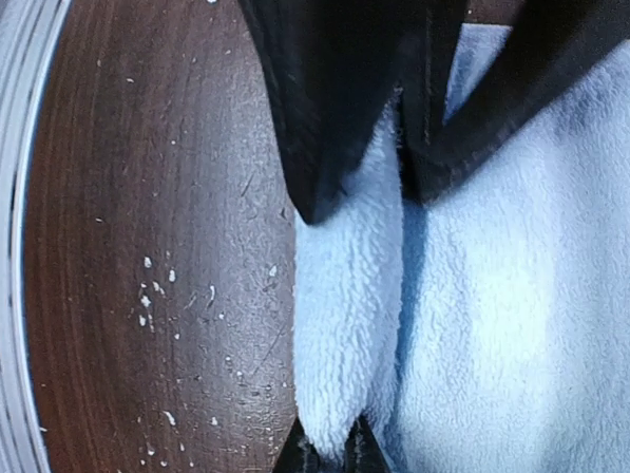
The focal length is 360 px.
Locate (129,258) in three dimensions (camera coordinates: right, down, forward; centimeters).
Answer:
(-7.4, 0.9, 13.0)

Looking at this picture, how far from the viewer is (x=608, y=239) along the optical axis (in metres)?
0.075

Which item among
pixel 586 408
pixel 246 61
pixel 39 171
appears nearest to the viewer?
pixel 586 408

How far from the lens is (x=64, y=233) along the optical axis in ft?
0.473

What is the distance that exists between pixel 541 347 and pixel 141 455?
159mm

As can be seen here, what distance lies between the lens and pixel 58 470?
0.143 meters

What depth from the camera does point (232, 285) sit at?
117 mm

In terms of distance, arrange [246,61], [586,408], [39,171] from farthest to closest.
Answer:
[39,171], [246,61], [586,408]

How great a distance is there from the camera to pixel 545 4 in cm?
4.5

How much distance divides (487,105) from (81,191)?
0.164m

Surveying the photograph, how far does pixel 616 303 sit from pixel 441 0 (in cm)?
9.4

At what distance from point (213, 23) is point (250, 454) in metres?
0.170

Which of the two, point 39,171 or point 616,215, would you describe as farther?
point 39,171

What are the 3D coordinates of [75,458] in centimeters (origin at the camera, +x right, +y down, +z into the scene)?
(-13.1, 12.0, 13.8)

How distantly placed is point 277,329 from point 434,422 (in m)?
0.056

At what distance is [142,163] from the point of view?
0.132 metres

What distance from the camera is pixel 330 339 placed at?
0.074 meters

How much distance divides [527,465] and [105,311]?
16.5cm

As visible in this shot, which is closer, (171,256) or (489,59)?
(489,59)

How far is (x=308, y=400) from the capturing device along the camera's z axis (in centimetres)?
7.4

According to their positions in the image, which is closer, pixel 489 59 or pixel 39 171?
pixel 489 59

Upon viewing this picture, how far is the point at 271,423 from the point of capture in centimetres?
11.0

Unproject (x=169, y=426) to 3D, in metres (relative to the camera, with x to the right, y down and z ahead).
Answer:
(-0.059, 0.075, 0.121)
